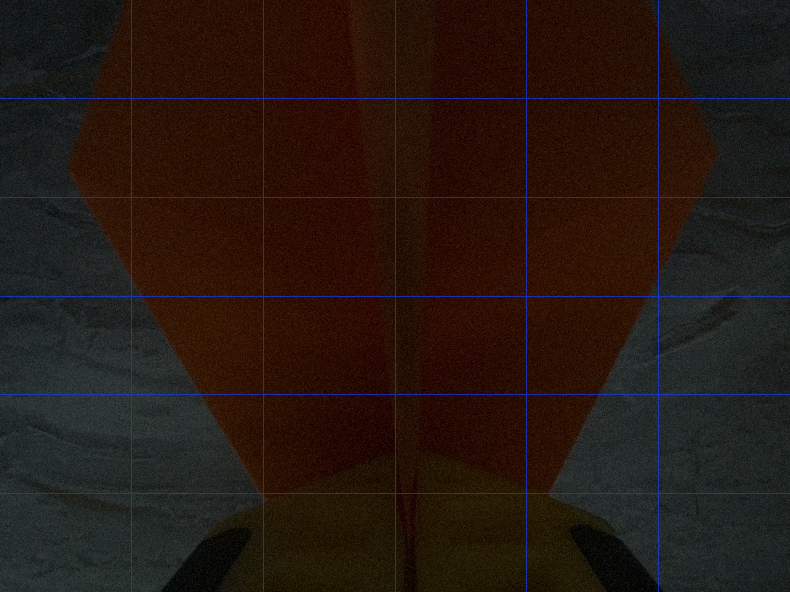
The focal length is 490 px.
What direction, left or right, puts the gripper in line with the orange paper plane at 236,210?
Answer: left
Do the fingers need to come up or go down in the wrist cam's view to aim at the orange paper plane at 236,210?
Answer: up
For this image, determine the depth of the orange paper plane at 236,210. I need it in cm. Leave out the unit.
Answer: 7.5
